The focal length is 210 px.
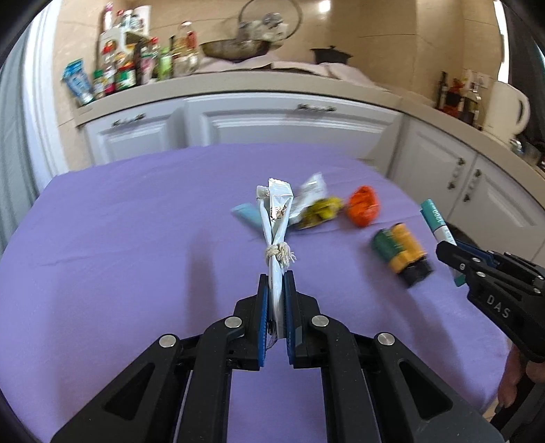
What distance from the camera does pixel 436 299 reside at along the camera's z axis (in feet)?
0.532

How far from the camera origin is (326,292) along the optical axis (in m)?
0.176

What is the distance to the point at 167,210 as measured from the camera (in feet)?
0.849

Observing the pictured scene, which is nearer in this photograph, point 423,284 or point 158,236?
point 423,284

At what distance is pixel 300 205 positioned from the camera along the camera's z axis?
0.234 m

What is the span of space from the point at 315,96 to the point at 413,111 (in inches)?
15.82

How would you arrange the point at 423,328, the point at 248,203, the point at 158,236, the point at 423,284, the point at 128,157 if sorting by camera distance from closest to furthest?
the point at 423,328 → the point at 423,284 → the point at 158,236 → the point at 248,203 → the point at 128,157

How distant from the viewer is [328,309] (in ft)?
0.534

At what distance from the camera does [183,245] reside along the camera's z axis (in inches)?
8.36

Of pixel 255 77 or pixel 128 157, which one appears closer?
pixel 255 77

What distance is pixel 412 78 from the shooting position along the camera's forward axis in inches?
25.37

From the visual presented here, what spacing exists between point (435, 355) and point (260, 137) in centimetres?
65.6

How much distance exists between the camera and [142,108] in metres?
0.499

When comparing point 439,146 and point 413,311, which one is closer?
point 413,311

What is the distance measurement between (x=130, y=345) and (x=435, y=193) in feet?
2.884

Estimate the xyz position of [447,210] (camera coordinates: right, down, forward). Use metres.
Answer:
(0.606, -0.042, 0.554)

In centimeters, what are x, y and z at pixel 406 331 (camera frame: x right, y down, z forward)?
(11.7, 9.5, 14.0)

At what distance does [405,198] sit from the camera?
0.314 metres

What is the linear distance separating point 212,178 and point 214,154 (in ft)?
0.325

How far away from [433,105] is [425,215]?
3.421 ft

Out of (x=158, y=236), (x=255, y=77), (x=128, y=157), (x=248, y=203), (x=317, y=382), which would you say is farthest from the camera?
(x=128, y=157)

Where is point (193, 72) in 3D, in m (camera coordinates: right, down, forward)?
(-0.264, -0.502, 0.549)

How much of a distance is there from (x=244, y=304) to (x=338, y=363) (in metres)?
0.052
